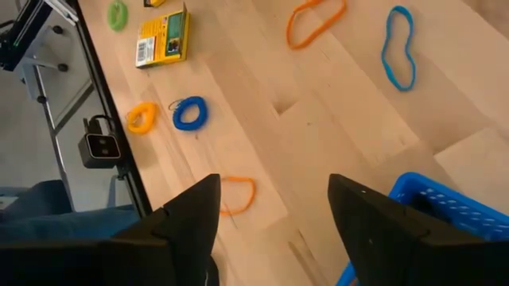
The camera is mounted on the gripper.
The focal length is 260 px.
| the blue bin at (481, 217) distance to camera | 6.6 in. |
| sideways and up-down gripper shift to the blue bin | Right: 5.5 in, then down: 2.0 in. |
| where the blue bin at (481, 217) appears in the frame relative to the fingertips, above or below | Below. |
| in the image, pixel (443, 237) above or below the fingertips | Below. |
